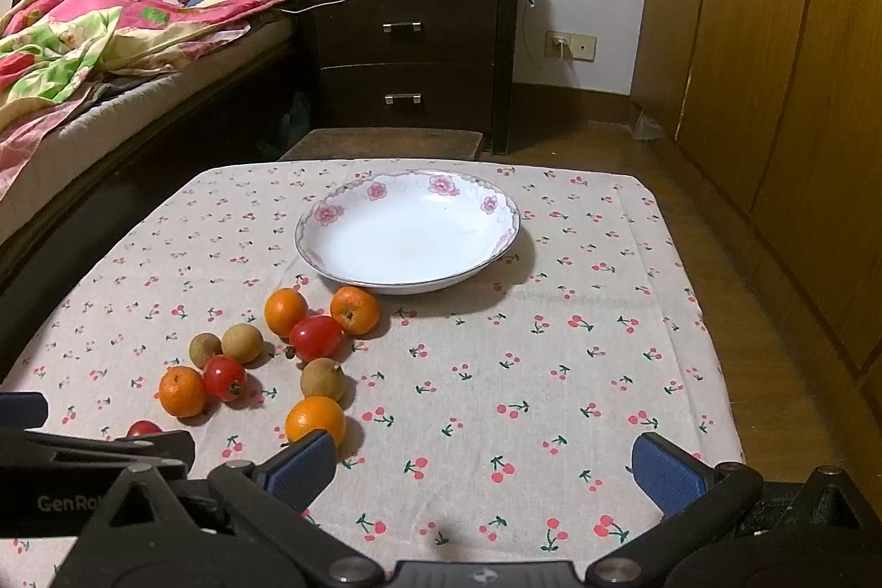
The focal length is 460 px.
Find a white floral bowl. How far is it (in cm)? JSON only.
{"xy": [410, 232], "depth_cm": 39.3}
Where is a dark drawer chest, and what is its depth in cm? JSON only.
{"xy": [420, 48], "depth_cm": 96.4}
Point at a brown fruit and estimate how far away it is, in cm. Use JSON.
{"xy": [204, 345], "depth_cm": 26.8}
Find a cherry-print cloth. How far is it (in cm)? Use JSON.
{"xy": [502, 400], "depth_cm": 27.5}
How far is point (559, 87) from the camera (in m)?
1.39
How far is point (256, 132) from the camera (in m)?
0.83
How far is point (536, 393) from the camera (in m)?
0.28
